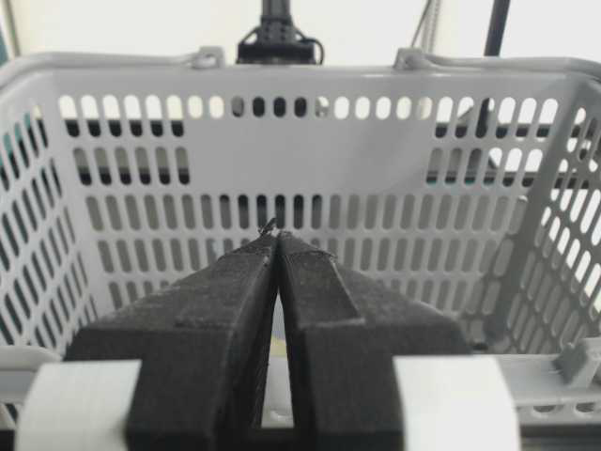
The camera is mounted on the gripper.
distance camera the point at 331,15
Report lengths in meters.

The depth is 1.074 meters.

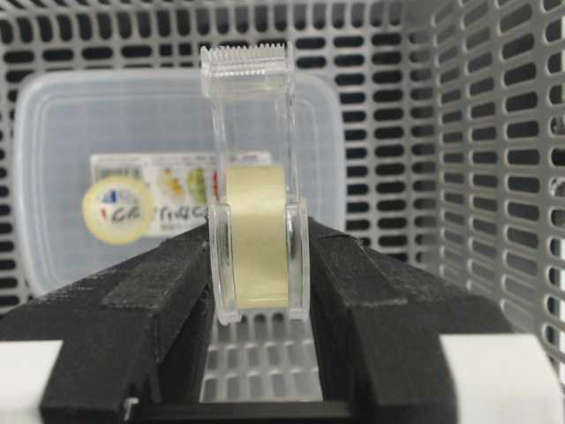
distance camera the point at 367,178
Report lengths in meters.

The depth is 0.439 meters.

